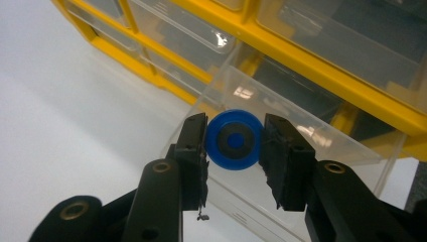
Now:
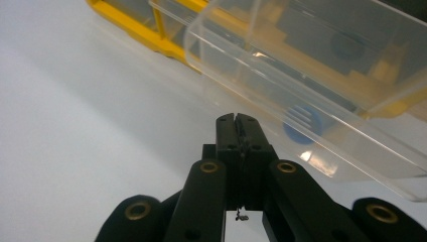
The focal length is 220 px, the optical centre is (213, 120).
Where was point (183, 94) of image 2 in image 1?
[175, 123]
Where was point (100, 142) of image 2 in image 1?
[103, 170]
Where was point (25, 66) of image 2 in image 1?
[33, 100]
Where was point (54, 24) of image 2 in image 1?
[56, 58]
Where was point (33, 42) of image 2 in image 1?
[38, 77]
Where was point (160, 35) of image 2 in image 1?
[152, 71]
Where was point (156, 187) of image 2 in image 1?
hidden
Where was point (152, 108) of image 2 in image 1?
[147, 137]
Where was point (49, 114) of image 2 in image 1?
[58, 145]
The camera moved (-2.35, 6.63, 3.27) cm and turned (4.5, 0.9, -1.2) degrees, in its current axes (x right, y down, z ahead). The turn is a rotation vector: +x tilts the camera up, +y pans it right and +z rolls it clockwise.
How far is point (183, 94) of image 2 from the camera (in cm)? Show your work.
In image 1: (175, 123)
Lens distortion: small
Corrected for the turn = (175, 123) rotated by (-4.5, -0.9, 1.2) degrees = (171, 140)
Shift in y = 140 - 94 = 46 px
Pixels from centre = 140 - 120 = 20 px
Depth = (focal length * move down - pixels from centre * move ahead) / shift = (220 * 6.63 - 20 * 3.27) / 46 = (1458.6 - 65.4) / 46 = 1393.2 / 46 = 30.3 cm
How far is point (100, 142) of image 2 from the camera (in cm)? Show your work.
In image 1: (103, 170)
Lens distortion: small
Corrected for the turn = (103, 170) rotated by (-4.5, -0.9, 1.2) degrees = (95, 187)
Shift in y = 187 - 142 = 45 px
Pixels from centre = 187 - 120 = 67 px
Depth = (focal length * move down - pixels from centre * move ahead) / shift = (220 * 6.63 - 67 * 3.27) / 45 = (1458.6 - 219.09) / 45 = 1239.51 / 45 = 27.5 cm
